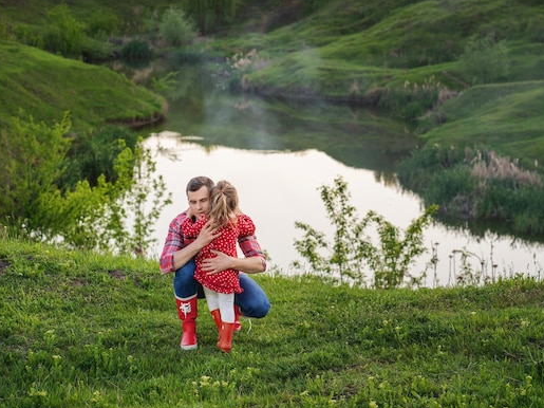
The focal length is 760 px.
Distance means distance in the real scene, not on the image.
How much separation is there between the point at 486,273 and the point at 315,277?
5699 mm

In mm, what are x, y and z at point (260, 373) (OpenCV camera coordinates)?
(-125, 1834, 8229)

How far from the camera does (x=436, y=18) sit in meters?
71.7

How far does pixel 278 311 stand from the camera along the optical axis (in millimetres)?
10912

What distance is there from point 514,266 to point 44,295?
14939 mm

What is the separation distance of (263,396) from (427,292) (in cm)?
502

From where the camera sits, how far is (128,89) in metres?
51.2

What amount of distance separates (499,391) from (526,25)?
60327 mm

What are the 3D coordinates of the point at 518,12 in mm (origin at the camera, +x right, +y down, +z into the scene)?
(21748, -16943, 66641)

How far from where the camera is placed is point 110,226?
18.4 meters

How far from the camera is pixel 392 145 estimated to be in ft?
132

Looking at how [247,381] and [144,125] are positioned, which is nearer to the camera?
[247,381]

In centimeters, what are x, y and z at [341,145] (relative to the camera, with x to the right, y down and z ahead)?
(377, -317, 4095)

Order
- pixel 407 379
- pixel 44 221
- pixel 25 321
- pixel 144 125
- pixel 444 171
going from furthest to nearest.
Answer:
pixel 144 125
pixel 444 171
pixel 44 221
pixel 25 321
pixel 407 379

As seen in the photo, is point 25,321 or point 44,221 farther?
point 44,221

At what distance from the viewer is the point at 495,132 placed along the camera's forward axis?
35.3m

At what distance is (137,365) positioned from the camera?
27.9ft

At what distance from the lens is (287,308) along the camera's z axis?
36.4 feet

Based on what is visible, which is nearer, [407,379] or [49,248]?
[407,379]

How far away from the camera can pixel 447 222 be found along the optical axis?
26.6 m

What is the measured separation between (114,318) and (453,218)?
19020 millimetres

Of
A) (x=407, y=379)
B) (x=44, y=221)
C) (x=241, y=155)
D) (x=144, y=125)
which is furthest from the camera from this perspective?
(x=144, y=125)

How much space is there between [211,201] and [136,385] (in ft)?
7.10
